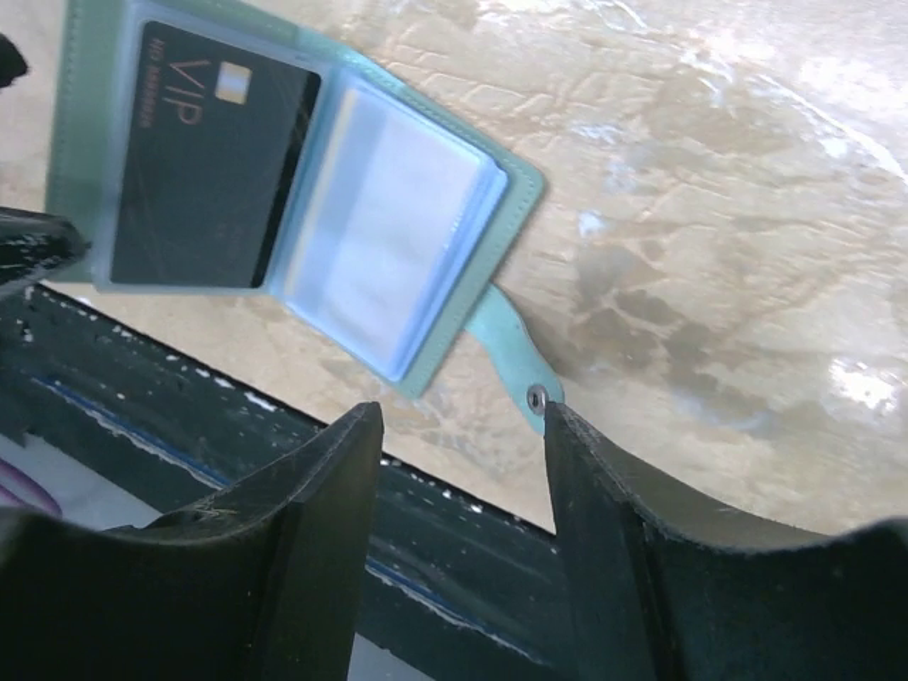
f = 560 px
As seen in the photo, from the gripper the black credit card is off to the left.
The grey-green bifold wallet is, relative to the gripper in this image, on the left.
